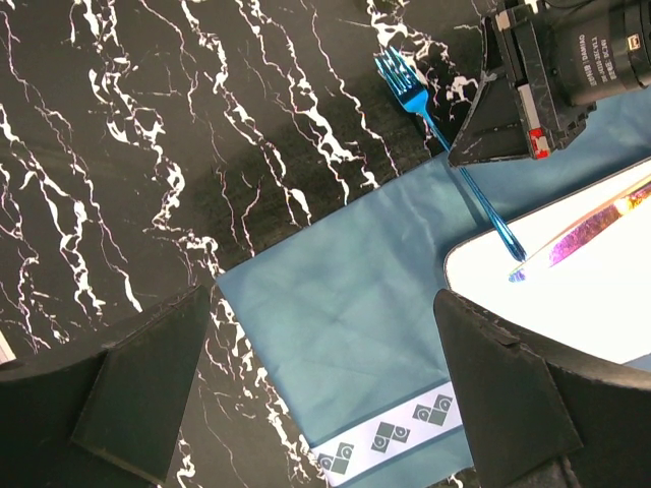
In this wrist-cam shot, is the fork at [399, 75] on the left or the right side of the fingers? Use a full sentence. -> Aligning the TCP with the fork at [399, 75] requires a shift to the right.
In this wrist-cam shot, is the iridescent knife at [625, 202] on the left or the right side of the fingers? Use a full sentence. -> Aligning the TCP with the iridescent knife at [625, 202] requires a shift to the right.
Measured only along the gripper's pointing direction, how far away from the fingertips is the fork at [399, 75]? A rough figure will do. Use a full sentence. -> The gripper's remaining advance to be level with the fork at [399, 75] is 28 cm.
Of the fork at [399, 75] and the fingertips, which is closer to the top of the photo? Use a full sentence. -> The fork at [399, 75] is nearer the top of the photo than the fingertips.
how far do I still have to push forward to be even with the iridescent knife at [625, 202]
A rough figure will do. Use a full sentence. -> Measured along the approach axis, the fingertips are short of the iridescent knife at [625, 202] by 17 cm.
